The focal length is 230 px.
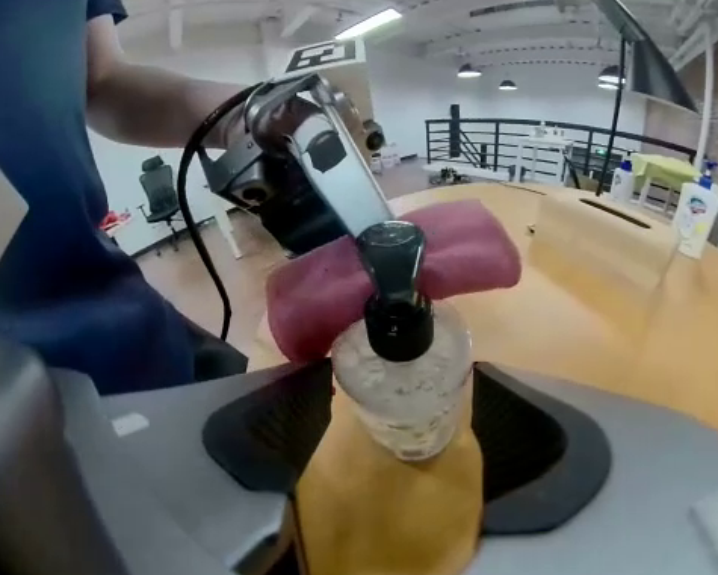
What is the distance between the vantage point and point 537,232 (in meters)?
0.322

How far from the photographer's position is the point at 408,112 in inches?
145.50

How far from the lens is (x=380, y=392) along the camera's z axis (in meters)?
0.084

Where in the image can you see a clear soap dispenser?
(404, 386)

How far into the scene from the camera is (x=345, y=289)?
0.114m

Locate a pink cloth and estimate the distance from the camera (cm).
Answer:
(460, 250), 10.2 cm

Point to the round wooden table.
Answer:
(649, 326)

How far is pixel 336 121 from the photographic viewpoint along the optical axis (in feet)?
0.369

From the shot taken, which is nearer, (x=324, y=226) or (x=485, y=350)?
(x=324, y=226)

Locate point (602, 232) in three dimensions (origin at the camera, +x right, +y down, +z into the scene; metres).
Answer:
(0.346, -0.067, 0.208)

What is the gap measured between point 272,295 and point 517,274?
0.132 metres

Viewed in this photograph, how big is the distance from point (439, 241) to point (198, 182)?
4.370 meters

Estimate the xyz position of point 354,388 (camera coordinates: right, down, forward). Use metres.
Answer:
(-0.003, 0.039, 0.089)

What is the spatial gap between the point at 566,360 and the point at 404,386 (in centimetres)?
20.7

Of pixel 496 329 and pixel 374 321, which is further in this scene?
pixel 496 329

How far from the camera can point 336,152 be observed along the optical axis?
110mm

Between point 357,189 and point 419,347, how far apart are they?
0.079m

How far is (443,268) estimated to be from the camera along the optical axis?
10.2 cm

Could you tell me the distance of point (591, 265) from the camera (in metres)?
0.231

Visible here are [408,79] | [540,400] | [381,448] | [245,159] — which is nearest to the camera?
[540,400]
